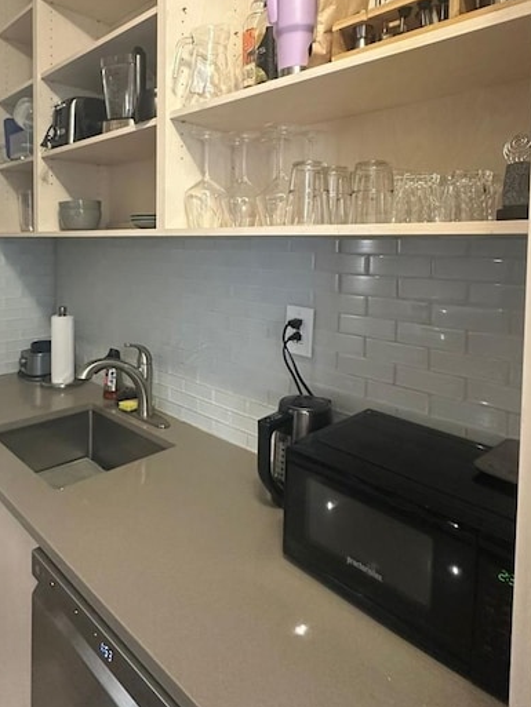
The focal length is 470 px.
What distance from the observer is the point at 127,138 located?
1152 millimetres

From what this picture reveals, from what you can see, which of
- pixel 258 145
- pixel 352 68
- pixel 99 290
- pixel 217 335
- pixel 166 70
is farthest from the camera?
pixel 99 290

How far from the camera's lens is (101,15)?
142cm

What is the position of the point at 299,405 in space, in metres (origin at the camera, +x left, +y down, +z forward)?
(-0.07, 0.11, 1.14)

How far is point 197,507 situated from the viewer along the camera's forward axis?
46.2 inches

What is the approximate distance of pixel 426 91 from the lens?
852 millimetres

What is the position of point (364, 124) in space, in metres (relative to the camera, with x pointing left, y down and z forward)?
(-0.22, -0.51, 0.99)

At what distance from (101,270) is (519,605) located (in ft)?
5.80

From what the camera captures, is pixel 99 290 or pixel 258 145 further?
pixel 99 290

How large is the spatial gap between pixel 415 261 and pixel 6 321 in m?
1.82

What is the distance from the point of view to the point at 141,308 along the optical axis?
174 cm

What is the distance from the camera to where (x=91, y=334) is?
199 centimetres

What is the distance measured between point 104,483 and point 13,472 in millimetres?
247

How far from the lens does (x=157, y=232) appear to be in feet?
3.40

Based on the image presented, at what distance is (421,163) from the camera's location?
931mm

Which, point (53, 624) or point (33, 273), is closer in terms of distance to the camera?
point (53, 624)

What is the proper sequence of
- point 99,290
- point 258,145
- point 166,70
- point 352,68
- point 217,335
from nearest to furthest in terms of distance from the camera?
point 352,68 < point 166,70 < point 258,145 < point 217,335 < point 99,290

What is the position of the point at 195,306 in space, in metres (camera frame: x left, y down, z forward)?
(0.24, -0.17, 1.53)

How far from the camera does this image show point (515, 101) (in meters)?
0.81

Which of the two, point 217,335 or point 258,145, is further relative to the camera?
point 217,335

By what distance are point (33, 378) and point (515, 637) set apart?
1949 mm

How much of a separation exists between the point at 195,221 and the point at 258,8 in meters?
0.48

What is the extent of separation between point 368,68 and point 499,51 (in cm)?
18
